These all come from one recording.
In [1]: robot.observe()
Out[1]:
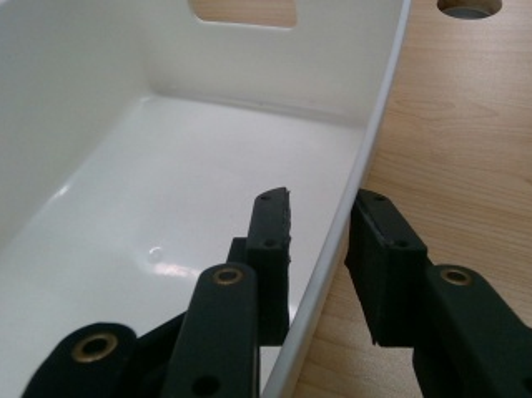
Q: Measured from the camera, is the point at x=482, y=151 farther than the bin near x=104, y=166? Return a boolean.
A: false
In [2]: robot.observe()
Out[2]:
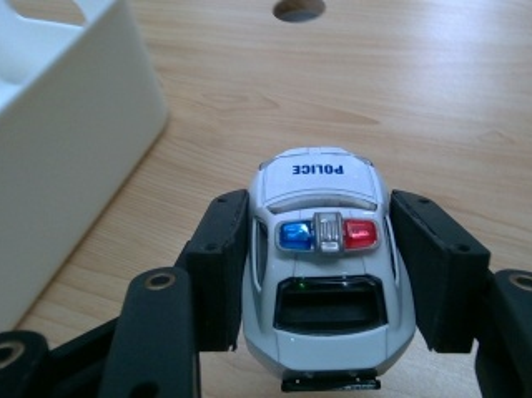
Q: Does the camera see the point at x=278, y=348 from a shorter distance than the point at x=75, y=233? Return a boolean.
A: true
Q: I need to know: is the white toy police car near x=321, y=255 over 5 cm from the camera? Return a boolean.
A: true
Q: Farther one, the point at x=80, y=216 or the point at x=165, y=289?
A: the point at x=80, y=216
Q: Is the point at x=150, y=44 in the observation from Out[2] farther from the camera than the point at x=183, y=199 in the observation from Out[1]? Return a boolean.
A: true
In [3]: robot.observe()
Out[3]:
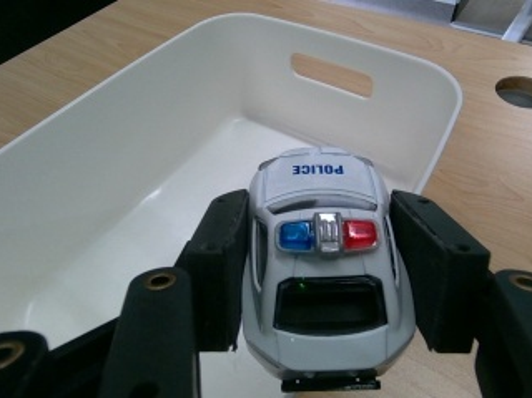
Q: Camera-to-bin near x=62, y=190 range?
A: 24.3 cm
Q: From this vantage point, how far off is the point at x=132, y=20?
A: 49.8 cm
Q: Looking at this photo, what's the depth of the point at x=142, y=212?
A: 28.8 cm
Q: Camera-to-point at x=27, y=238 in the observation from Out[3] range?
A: 23.5 cm
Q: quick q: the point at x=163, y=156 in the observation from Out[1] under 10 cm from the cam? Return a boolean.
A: false
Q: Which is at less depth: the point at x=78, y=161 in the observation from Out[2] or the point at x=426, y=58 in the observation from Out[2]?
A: the point at x=78, y=161 in the observation from Out[2]
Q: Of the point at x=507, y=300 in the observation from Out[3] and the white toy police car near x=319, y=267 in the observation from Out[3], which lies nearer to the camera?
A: the point at x=507, y=300 in the observation from Out[3]
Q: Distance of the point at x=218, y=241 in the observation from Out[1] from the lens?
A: 19.8 cm
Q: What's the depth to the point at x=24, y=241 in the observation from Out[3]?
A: 23.5 cm
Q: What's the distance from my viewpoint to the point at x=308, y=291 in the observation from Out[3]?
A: 7.9 cm
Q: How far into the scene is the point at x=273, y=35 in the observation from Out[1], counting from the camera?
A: 21.6 cm
